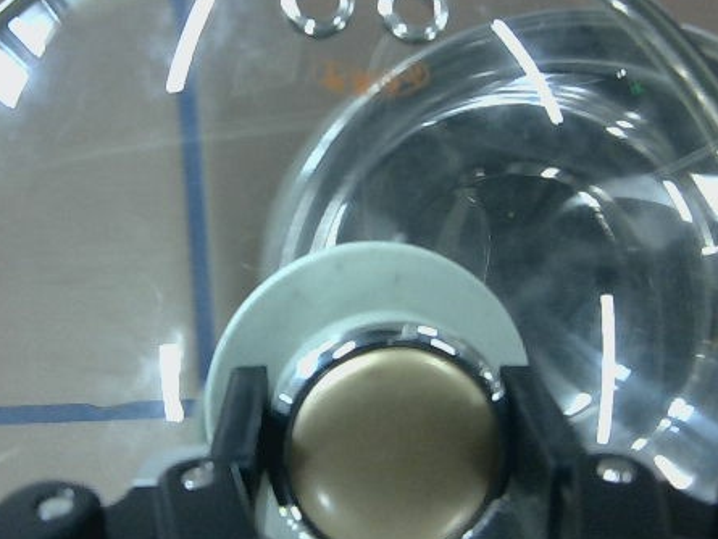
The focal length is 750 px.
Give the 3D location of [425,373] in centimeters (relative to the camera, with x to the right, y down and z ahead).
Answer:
(1.2, 1.9, 13.9)

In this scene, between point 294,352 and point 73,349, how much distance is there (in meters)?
0.28

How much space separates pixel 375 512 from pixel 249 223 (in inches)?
10.37

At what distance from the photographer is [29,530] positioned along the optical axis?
10.1 centimetres

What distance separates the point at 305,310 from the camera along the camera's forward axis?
157mm

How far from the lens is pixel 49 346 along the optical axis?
39.4cm

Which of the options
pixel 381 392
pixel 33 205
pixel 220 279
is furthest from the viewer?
pixel 220 279

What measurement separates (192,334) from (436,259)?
0.27 metres

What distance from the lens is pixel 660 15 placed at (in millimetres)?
203

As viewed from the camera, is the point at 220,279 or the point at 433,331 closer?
the point at 433,331

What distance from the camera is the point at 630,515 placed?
10.4cm

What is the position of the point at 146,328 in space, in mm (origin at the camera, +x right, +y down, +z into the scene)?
(-116, 32, 402)

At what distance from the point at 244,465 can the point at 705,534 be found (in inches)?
2.79

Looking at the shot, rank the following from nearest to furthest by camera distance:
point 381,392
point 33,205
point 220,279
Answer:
point 381,392, point 33,205, point 220,279

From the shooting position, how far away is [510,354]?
16.7cm

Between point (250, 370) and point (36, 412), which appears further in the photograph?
point (36, 412)

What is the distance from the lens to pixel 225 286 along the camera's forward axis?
0.40 m

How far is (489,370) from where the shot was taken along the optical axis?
14.4cm

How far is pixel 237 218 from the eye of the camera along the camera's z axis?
0.39 m

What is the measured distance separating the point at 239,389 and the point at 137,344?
0.898 ft

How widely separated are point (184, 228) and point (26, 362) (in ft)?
0.36

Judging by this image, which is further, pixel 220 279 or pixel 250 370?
pixel 220 279

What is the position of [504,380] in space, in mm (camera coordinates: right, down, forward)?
(29, 22, 150)
